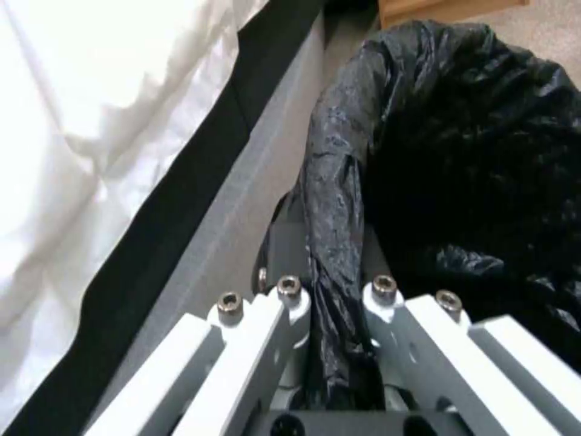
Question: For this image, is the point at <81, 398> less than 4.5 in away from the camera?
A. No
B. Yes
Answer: A

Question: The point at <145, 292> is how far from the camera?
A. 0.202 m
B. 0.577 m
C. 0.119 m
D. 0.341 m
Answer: D

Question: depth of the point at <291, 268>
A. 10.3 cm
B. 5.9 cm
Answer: A

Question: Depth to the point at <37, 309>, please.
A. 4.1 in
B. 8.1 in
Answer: B

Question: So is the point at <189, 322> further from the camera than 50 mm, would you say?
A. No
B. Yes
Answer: B

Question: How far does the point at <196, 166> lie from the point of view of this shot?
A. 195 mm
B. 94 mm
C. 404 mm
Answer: C

